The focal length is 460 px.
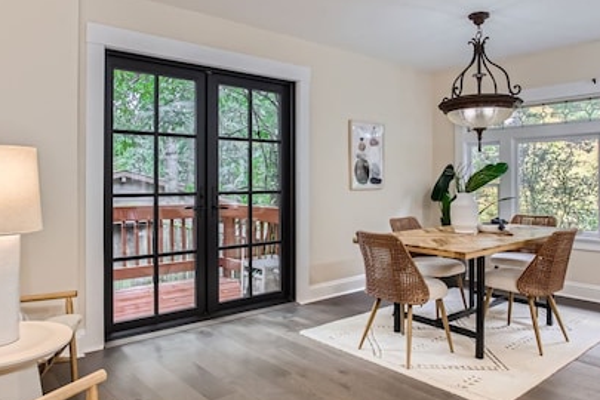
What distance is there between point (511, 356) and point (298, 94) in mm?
2908

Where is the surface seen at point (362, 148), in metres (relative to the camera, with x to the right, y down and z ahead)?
(0.69, -0.58, 5.13)

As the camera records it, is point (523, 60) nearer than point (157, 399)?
No

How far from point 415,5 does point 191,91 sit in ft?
6.42

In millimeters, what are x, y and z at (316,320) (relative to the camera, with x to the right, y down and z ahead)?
(139, 1051, 4029)

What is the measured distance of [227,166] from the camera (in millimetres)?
4126

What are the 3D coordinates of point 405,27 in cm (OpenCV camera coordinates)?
(96, -158, 416)

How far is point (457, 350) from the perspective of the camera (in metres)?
3.31

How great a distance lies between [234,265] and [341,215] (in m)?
1.35

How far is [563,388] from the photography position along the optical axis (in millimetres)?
2726

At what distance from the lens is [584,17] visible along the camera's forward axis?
12.7ft

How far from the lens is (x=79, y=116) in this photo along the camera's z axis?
3227 millimetres

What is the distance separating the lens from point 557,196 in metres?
4.97

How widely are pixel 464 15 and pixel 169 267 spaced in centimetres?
324

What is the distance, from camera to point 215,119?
4011 mm

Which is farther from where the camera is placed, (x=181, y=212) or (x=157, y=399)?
(x=181, y=212)

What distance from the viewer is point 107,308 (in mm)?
3499

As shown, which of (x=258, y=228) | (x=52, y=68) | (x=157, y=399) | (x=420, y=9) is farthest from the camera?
(x=258, y=228)

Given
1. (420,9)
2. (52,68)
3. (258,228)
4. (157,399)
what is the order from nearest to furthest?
(157,399), (52,68), (420,9), (258,228)

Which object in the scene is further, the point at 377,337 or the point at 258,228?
the point at 258,228

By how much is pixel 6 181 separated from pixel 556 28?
4479mm

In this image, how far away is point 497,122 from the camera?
3449mm

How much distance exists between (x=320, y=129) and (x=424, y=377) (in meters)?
2.66
